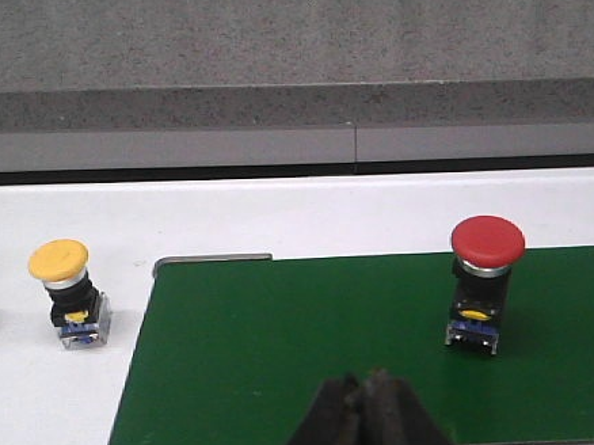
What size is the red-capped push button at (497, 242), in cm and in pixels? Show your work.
Physical size ≈ 3.7 cm
Edges: (452, 242), (524, 242)
Size in pixels = 524 − 452 = 72 px
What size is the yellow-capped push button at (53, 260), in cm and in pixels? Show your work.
Physical size ≈ 3.6 cm
Edges: (30, 260), (87, 260)
Size in pixels = 87 − 30 = 57 px
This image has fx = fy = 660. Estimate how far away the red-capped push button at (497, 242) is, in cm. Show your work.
Depth = focal length × physical size ÷ size in pixels = 660 × 3.7 ÷ 72 = 33.9 cm
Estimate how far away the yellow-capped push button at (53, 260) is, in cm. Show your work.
Depth = focal length × physical size ÷ size in pixels = 660 × 3.6 ÷ 57 = 41.7 cm
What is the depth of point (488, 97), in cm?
57.9
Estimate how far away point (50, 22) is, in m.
0.668
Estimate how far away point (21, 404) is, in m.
0.448
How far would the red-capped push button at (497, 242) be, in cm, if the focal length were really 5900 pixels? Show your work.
Depth = focal length × physical size ÷ size in pixels = 5900 × 3.7 ÷ 72 = 303.2 cm
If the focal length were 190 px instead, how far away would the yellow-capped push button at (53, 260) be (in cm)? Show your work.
Depth = focal length × physical size ÷ size in pixels = 190 × 3.6 ÷ 57 = 12.0 cm
